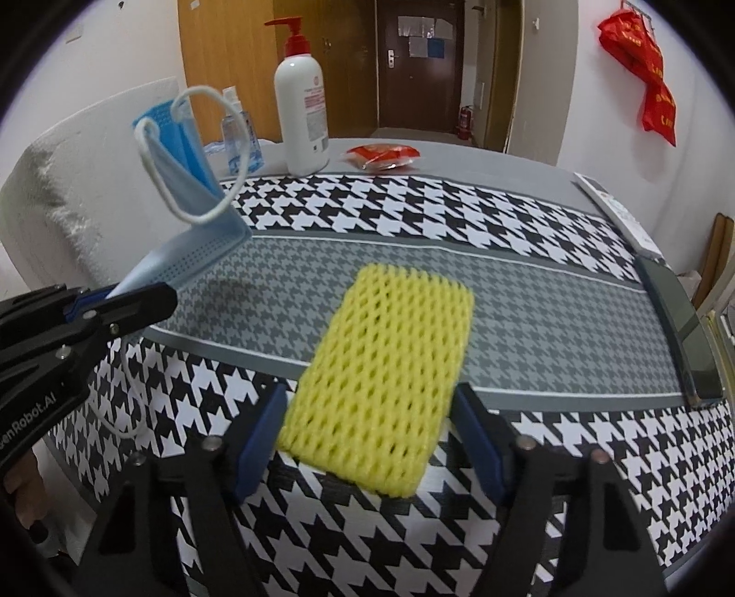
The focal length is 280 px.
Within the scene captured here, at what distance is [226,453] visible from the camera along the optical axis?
0.068 meters

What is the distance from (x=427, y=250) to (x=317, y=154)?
0.193 metres

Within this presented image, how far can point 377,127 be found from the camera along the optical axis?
3.121m

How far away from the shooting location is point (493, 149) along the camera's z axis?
7.024 feet

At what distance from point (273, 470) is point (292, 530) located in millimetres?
28

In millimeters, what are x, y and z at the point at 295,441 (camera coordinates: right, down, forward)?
(-30, 53, 105)

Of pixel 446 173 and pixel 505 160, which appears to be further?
pixel 505 160

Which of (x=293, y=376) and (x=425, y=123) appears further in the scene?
(x=425, y=123)

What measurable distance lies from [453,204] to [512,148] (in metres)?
1.783

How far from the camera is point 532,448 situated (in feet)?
0.216

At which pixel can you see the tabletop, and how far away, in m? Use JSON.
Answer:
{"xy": [574, 322], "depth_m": 0.148}

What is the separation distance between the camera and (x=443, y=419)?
0.368ft

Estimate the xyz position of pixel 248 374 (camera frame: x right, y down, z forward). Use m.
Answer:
(-0.062, 0.032, 0.135)

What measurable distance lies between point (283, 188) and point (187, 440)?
0.849ft

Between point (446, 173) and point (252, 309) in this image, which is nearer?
point (252, 309)

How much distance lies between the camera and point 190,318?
161 mm

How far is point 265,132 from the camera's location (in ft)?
3.807

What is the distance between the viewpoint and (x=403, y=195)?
251mm
